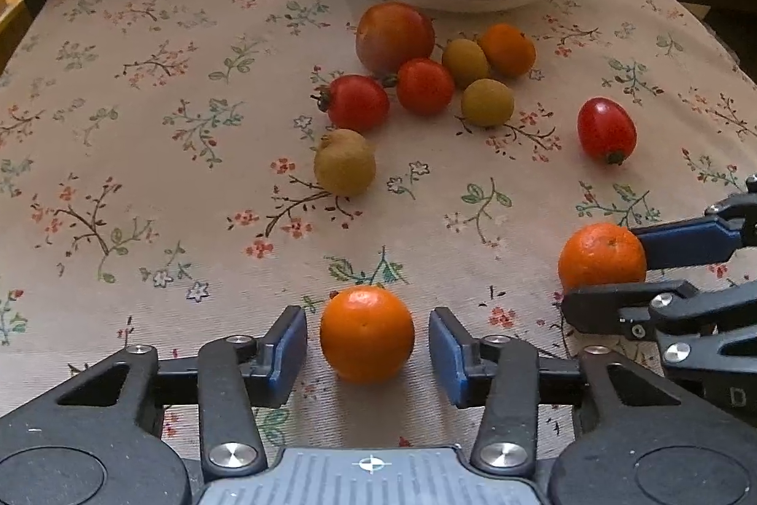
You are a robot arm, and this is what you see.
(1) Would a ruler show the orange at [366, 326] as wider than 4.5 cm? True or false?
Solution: False.
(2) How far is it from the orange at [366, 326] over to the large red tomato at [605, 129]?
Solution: It's about 15.1 cm.
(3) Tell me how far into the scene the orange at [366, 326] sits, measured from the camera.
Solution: Approximately 13.4 cm.
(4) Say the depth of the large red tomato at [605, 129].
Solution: It's about 19.9 cm away.
